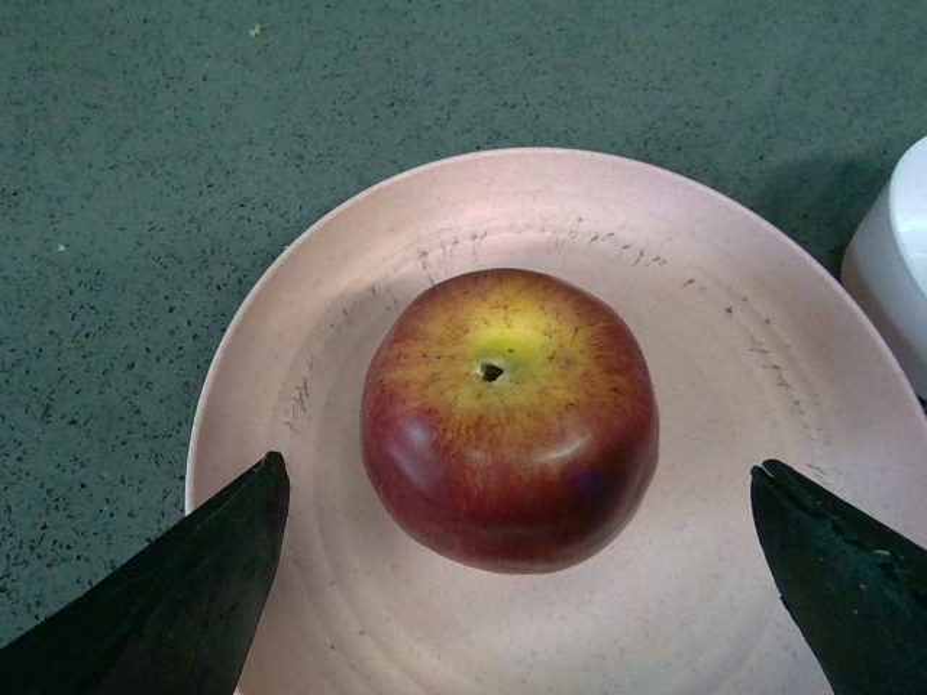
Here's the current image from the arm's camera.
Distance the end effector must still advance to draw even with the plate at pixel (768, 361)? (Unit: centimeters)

9.9 cm

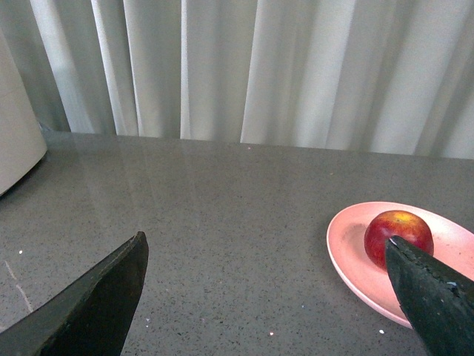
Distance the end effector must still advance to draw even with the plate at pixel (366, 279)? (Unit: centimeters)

18.7 cm

